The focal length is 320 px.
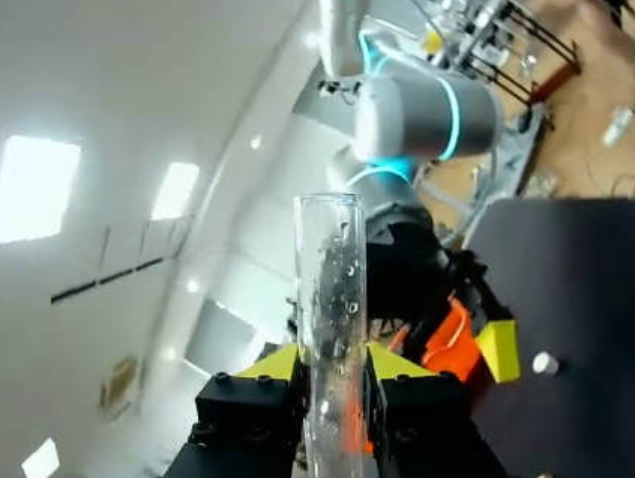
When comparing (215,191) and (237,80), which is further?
(215,191)

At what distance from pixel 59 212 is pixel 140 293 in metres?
1.923

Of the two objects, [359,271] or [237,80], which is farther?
[237,80]

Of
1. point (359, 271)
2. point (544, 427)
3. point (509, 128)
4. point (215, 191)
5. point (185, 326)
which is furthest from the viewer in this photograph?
point (185, 326)

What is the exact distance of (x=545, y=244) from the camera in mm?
385

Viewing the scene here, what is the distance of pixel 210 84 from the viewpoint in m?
2.678

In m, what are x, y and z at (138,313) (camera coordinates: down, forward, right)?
(0.909, 3.357, -2.161)

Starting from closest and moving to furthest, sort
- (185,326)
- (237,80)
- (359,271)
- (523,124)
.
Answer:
(359,271), (523,124), (237,80), (185,326)

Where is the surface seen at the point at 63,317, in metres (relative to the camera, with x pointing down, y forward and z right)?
(0.658, 1.931, -2.069)

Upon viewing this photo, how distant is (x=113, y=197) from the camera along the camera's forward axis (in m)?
2.121

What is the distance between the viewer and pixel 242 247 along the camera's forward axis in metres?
5.394

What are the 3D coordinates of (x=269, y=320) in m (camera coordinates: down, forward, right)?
(1.459, 5.522, -0.858)

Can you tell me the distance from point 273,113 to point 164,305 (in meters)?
3.173

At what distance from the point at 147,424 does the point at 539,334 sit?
5.594 metres

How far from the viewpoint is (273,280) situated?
5.430 metres

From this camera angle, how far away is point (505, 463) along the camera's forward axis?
248 mm

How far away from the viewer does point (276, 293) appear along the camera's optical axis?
545.6cm

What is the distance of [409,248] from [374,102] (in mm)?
165

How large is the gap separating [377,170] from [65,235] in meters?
2.267

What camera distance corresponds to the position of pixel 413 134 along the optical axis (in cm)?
32.2

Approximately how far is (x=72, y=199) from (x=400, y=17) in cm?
579.2

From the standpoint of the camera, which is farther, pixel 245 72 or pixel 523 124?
pixel 245 72

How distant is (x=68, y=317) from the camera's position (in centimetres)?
200.0
